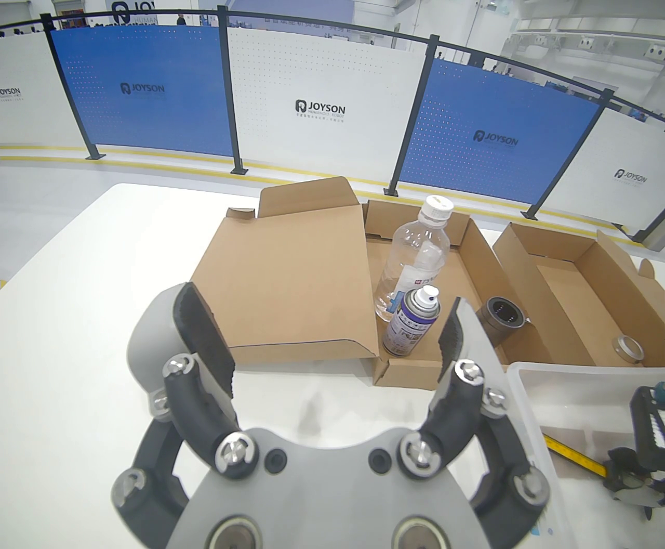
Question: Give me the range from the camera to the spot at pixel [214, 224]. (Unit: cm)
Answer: 47.9 centimetres

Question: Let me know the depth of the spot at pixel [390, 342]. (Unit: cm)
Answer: 31.9 centimetres

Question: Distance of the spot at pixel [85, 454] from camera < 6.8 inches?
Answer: no

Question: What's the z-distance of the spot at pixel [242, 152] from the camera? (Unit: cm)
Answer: 222.4 centimetres

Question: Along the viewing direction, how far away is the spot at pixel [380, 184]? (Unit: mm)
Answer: 2357 millimetres

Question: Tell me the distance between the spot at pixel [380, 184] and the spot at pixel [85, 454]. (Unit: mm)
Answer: 2527 millimetres

